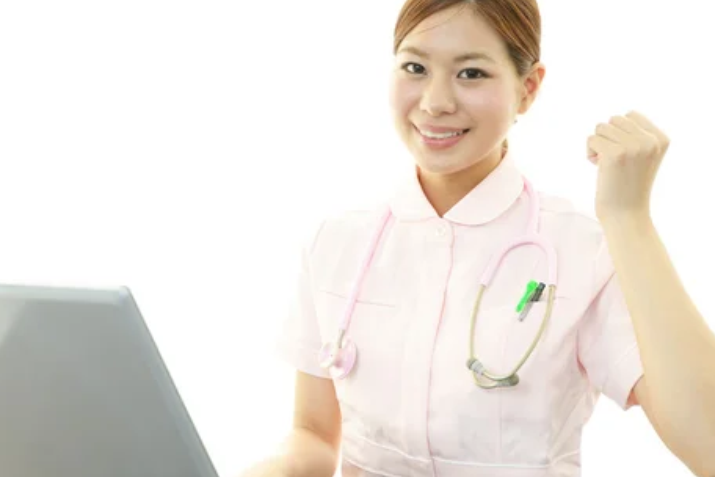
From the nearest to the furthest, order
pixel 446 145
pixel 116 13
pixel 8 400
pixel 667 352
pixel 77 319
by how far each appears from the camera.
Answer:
pixel 77 319 → pixel 8 400 → pixel 667 352 → pixel 446 145 → pixel 116 13

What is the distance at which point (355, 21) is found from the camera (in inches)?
98.8

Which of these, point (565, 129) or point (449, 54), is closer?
point (449, 54)

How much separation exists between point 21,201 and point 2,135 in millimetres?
149

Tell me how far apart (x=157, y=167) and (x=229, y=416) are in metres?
0.63

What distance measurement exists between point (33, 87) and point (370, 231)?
1062mm

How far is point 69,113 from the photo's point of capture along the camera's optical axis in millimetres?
2280

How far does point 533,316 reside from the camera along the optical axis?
137 centimetres

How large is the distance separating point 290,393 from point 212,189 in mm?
548

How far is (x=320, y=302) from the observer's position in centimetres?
154

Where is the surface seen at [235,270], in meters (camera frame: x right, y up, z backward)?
(-0.29, -0.08, -2.46)

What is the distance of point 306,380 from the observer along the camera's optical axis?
1.55 metres

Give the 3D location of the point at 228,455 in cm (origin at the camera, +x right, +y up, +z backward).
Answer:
(-32, -53, -249)

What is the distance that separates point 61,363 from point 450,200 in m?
0.83

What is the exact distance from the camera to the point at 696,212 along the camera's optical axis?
239cm

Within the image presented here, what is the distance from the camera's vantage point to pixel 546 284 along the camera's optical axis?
4.50 ft

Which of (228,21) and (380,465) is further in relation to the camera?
(228,21)

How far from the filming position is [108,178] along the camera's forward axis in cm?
233

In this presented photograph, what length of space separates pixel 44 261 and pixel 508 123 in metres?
1.26

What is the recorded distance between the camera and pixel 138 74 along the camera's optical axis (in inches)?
92.4

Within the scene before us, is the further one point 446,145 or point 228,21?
point 228,21

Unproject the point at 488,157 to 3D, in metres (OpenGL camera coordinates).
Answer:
(0.19, 0.12, -1.50)

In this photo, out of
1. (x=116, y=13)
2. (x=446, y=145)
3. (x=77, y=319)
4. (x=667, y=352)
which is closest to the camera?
(x=77, y=319)
